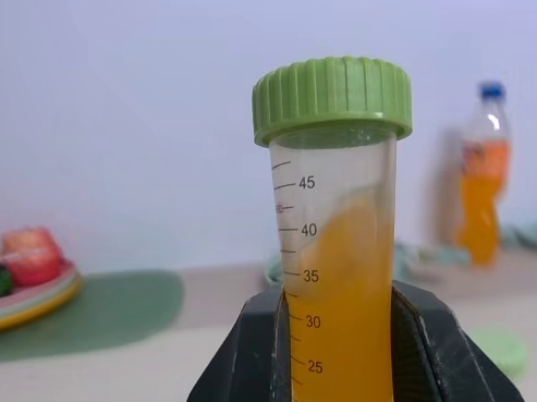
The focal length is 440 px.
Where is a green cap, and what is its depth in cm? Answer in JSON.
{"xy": [346, 88], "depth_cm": 7.7}
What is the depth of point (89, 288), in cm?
59.2
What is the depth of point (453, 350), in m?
0.068
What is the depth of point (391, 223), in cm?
9.0
